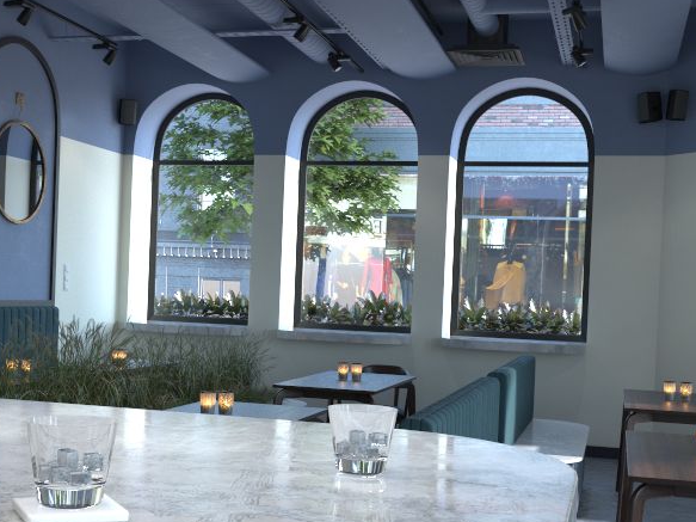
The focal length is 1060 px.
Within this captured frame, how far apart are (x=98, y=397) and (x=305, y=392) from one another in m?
1.75

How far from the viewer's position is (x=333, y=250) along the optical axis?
10.6 metres

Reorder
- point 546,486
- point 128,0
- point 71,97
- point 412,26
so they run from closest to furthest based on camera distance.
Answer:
point 546,486, point 128,0, point 412,26, point 71,97

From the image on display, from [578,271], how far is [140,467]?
28.8 feet

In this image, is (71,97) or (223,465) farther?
(71,97)

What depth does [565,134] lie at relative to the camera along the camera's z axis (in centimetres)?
1012

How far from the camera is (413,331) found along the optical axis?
9.90 meters

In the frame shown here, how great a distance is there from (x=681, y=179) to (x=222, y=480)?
8.34 m

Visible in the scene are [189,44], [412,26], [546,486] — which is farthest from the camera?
[189,44]

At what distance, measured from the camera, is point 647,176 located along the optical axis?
944cm

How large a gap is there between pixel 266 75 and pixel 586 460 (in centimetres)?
466

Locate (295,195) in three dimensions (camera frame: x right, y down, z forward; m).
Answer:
(-0.53, -0.65, 10.62)

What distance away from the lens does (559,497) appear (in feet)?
5.03

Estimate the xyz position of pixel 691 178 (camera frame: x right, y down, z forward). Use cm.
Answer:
(291, -69, 914)

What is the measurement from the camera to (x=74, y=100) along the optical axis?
9.71 m

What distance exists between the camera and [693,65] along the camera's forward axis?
9210 millimetres

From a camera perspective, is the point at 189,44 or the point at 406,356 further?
the point at 406,356

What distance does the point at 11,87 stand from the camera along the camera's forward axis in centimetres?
868

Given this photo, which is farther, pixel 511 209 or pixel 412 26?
pixel 511 209

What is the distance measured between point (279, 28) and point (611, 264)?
11.7ft

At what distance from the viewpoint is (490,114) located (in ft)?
33.8

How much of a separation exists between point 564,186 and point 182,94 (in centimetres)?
394

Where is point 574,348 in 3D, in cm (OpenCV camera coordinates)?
(198, 77, 932)
